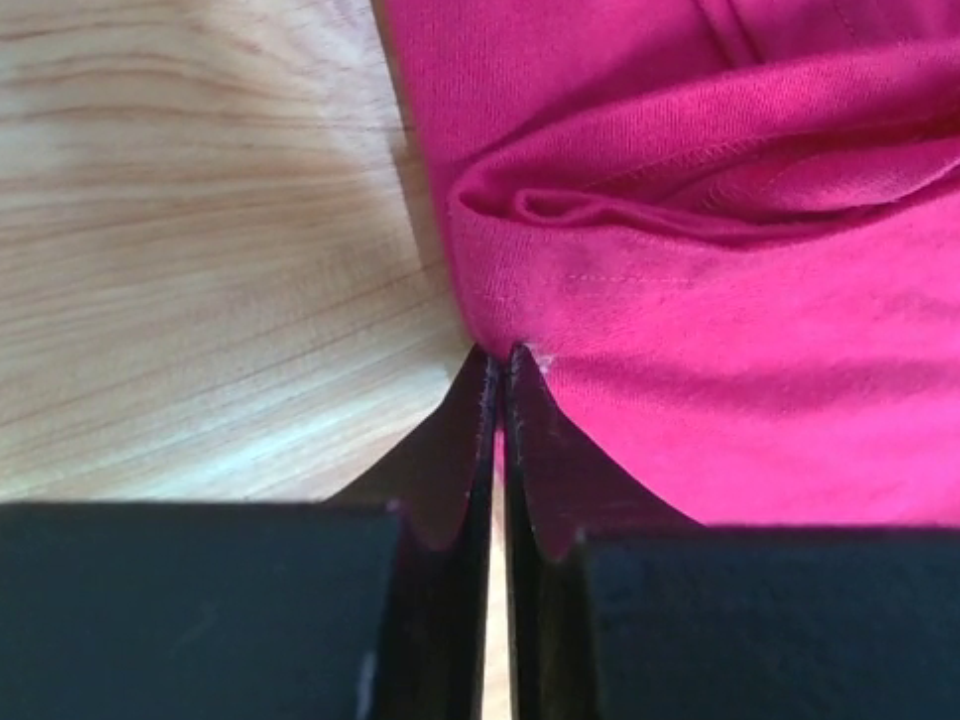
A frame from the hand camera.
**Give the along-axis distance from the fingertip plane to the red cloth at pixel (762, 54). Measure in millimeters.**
About 32 millimeters.

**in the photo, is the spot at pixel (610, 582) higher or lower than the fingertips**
Lower.

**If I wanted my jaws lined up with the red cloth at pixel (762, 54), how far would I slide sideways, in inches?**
2 inches right.

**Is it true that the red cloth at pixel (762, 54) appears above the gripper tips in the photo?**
Yes.

